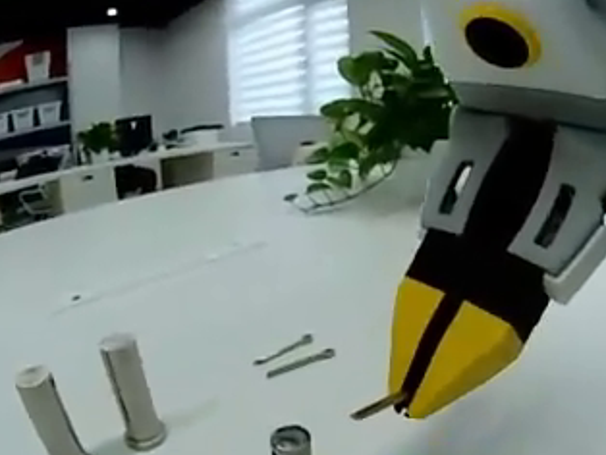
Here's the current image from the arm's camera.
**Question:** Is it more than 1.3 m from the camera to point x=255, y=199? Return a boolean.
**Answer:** False

